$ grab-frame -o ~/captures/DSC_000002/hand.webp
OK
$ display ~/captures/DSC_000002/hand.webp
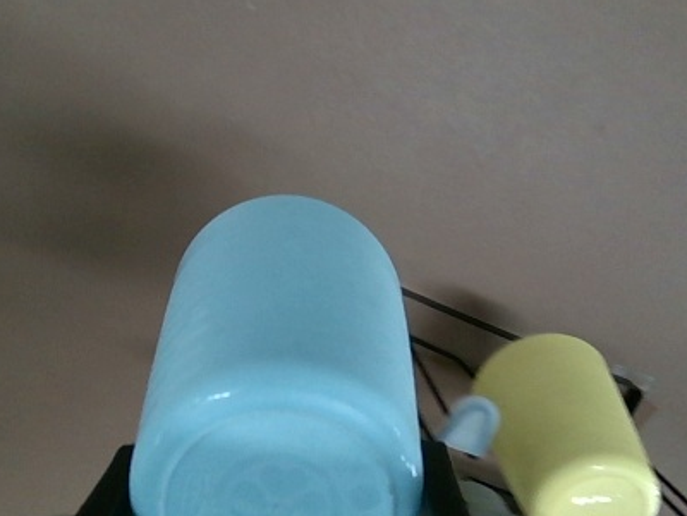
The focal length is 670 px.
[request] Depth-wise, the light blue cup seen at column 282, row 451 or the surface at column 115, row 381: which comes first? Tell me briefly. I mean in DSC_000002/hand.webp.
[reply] Going with the light blue cup seen at column 282, row 451.
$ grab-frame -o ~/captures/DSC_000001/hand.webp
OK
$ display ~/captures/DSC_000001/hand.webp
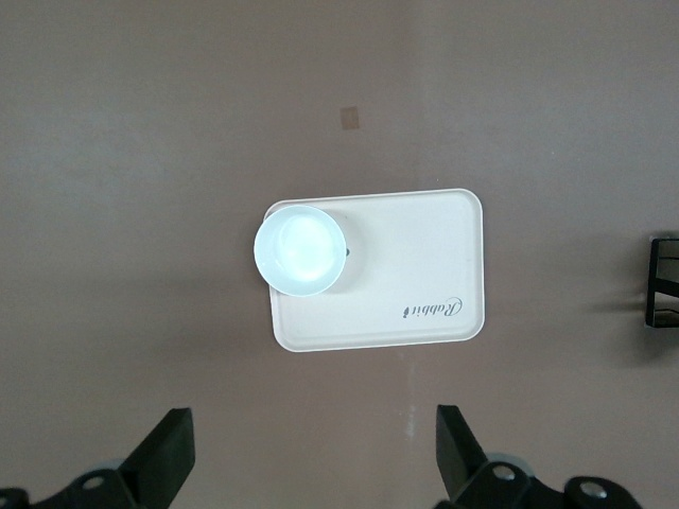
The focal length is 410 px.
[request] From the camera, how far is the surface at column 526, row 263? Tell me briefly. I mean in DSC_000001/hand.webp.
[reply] Its depth is about 0.594 metres.
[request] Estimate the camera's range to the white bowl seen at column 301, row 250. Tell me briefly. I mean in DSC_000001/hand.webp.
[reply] It's about 0.571 metres away.
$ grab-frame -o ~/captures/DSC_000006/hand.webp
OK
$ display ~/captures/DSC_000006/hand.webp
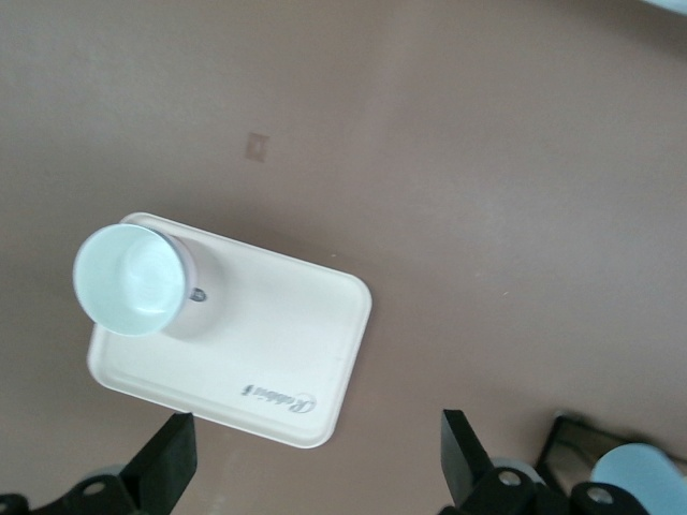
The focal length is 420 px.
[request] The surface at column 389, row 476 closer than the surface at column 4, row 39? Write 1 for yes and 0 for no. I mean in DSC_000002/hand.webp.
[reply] 1
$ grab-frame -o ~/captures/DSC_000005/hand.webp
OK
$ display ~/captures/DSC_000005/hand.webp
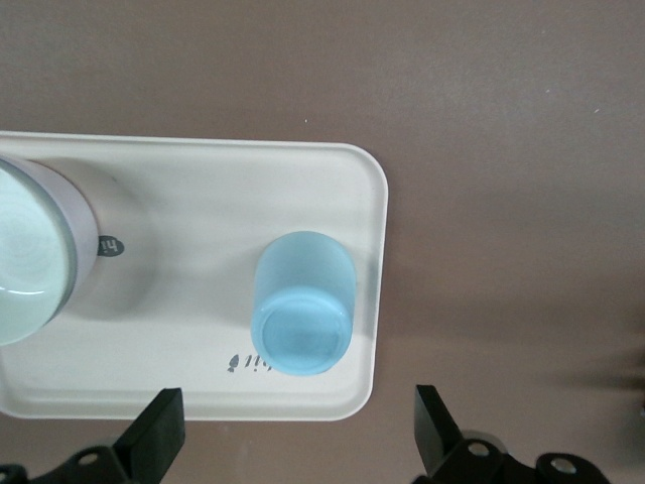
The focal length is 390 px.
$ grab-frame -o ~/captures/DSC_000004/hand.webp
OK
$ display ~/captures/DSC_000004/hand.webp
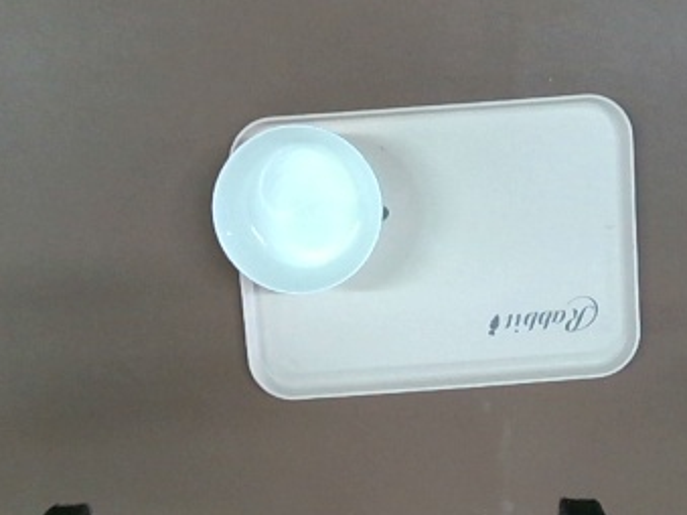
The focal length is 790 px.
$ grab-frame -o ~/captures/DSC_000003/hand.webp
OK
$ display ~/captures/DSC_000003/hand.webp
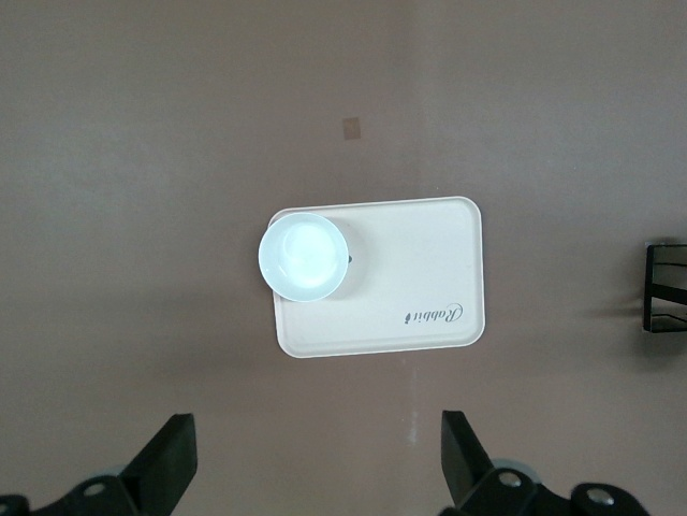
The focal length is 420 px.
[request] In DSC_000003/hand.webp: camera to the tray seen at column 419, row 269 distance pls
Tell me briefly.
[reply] Looks like 0.610 metres.
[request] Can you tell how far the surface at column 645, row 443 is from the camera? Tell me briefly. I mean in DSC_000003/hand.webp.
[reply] 0.643 metres, roughly.
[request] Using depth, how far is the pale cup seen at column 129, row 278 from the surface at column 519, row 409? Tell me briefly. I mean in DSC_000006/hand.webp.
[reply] The distance is about 0.480 metres.
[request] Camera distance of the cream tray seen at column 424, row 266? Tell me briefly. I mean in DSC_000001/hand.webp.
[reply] Around 0.592 metres.
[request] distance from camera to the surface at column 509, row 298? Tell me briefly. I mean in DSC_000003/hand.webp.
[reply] It's about 0.617 metres away.
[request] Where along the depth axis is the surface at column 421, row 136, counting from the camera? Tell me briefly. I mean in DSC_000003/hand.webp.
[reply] Roughly 0.589 metres.
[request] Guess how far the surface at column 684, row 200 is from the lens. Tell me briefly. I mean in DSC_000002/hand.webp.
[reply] The depth is 0.438 metres.
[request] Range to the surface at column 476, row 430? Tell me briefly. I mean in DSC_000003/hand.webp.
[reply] 0.640 metres.
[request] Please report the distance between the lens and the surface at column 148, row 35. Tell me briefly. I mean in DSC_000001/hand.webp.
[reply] Estimated at 0.547 metres.
